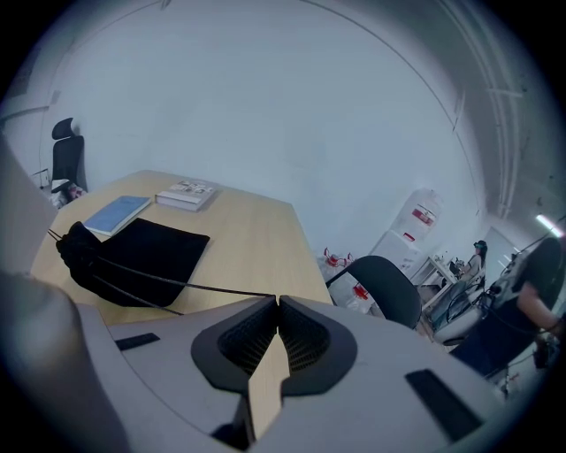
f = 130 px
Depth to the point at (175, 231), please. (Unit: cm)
About 30.5 centimetres.

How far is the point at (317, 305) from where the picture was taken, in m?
About 0.086 metres.

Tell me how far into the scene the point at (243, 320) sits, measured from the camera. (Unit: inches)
About 2.6 inches.

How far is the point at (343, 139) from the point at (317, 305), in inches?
About 35.6 inches.

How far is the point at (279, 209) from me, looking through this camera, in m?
About 0.694 metres.

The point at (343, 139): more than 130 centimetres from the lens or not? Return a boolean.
False

